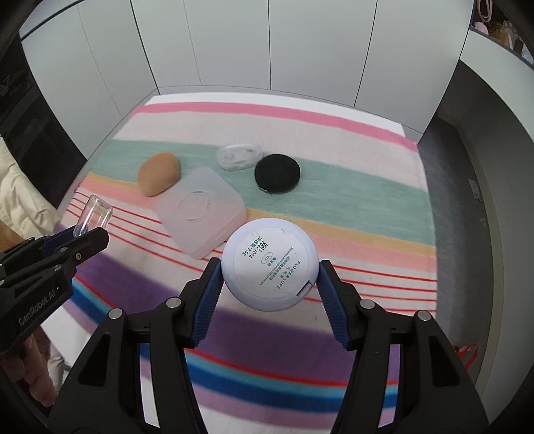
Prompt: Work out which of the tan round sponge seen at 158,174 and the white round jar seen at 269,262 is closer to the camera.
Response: the white round jar

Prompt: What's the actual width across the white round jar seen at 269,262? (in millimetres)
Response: 55 millimetres

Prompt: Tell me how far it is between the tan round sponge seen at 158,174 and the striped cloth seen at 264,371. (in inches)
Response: 10.0 inches

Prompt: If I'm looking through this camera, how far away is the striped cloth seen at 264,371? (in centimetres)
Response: 14.4 centimetres

